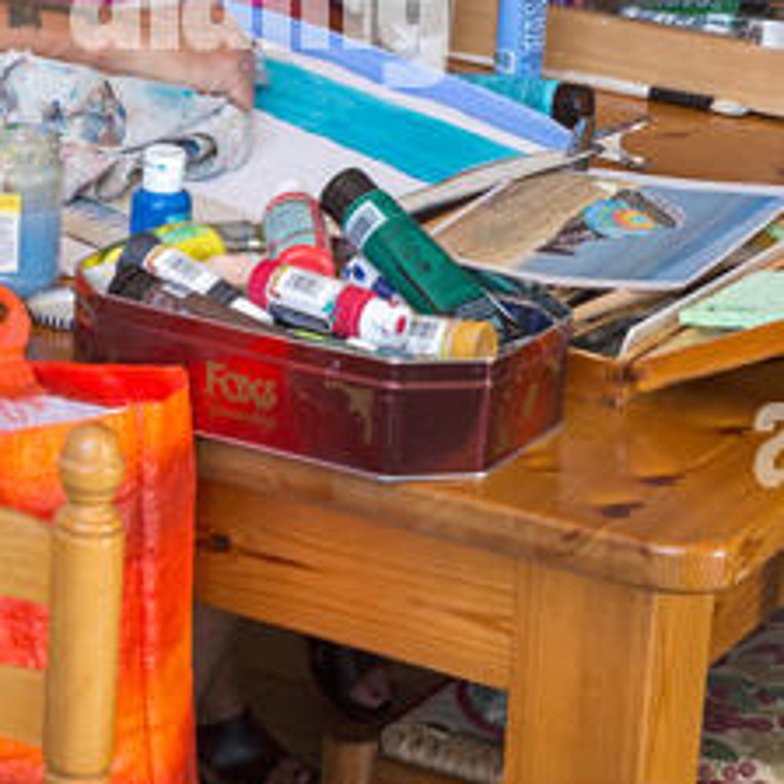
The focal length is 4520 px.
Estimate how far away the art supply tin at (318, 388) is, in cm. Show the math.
Edge pixels: (75, 356), (560, 412)
Real size ~ 31.0 cm
Size in the image = sqrt((560 - 75)**2 + (412 - 356)**2) = 488 px
Depth = focal length * real size / size in the image = 4520 * 31.0 / 488 = 287.1 cm
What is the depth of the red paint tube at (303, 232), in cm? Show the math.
Edge pixels: (299, 189), (299, 267)
Real size ~ 5.3 cm
Size in the image = 267 - 189 = 78 px
Depth = focal length * real size / size in the image = 4520 * 5.3 / 78 = 307.1 cm
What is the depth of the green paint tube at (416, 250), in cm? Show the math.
Edge pixels: (331, 179), (501, 330)
Real size ~ 15.0 cm
Size in the image = sqrt((501 - 331)**2 + (330 - 179)**2) = 227 px
Depth = focal length * real size / size in the image = 4520 * 15.0 / 227 = 298.7 cm
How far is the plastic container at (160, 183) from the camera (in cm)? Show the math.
Edge pixels: (160, 143), (160, 229)
Real size ~ 5.9 cm
Size in the image = 229 - 143 = 86 px
Depth = focal length * real size / size in the image = 4520 * 5.9 / 86 = 310.1 cm
